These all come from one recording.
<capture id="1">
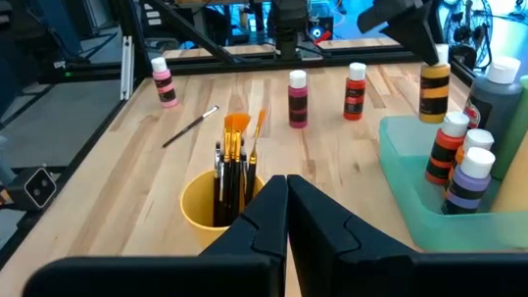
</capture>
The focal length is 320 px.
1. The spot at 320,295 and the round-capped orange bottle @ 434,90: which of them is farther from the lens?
the round-capped orange bottle @ 434,90
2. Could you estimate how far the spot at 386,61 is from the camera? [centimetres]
about 75.3 cm
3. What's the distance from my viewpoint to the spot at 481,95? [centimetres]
about 36.9 cm
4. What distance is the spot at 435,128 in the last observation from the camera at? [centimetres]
about 45.4 cm
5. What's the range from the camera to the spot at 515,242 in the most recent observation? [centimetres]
about 33.6 cm
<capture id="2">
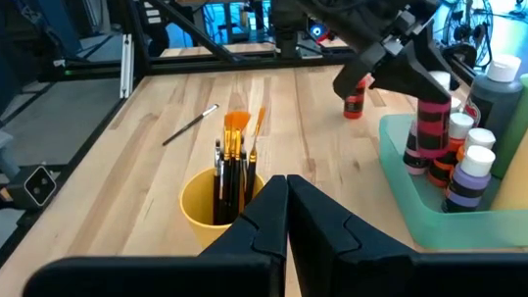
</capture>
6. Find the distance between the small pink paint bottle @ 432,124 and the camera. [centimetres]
about 35.4 cm
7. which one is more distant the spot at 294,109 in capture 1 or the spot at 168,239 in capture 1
the spot at 294,109 in capture 1
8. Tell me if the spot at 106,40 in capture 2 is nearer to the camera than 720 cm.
yes
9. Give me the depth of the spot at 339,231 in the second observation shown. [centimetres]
about 6.8 cm
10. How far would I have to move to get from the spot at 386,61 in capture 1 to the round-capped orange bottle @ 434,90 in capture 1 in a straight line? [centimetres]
about 39.8 cm
